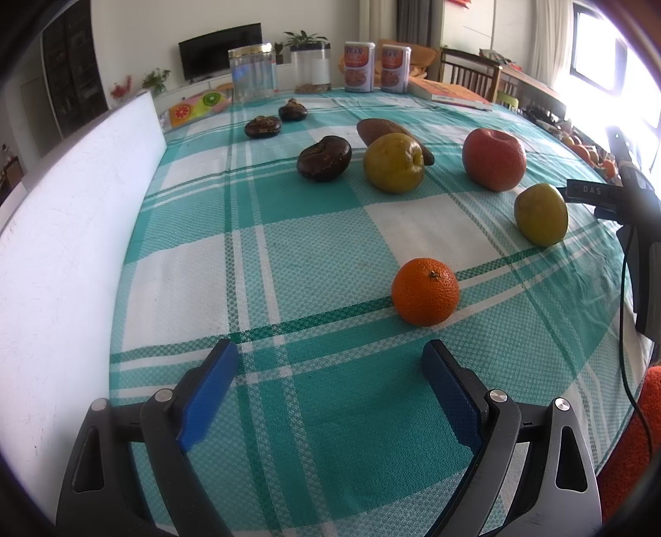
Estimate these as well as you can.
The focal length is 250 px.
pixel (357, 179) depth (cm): 21
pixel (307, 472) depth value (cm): 8
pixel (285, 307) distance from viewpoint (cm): 13
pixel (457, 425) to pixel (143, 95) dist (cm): 41
